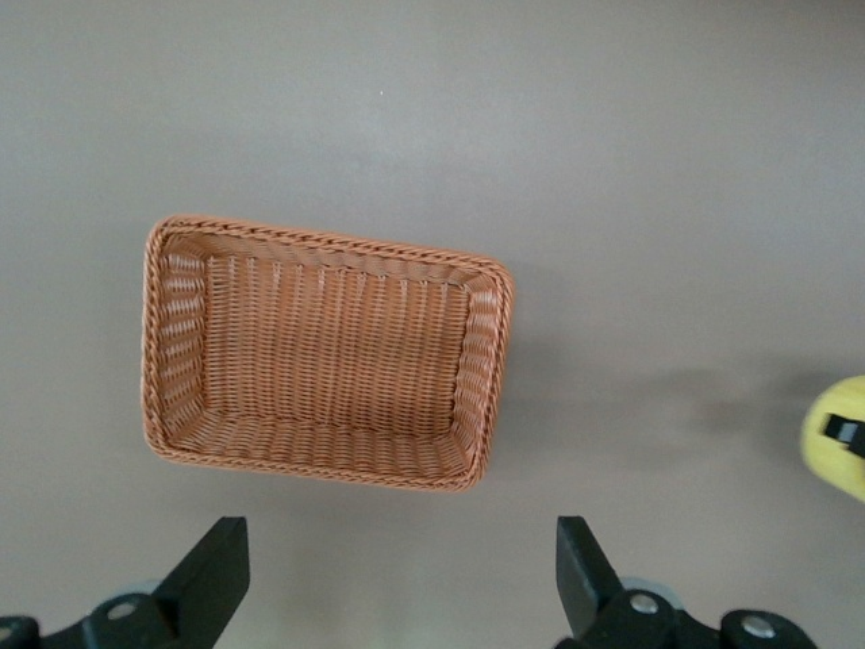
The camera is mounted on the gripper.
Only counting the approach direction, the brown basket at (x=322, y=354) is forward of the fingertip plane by 40 cm.
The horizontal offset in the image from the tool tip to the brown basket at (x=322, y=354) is 11 cm to the left.
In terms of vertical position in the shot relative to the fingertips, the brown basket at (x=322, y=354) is further up.
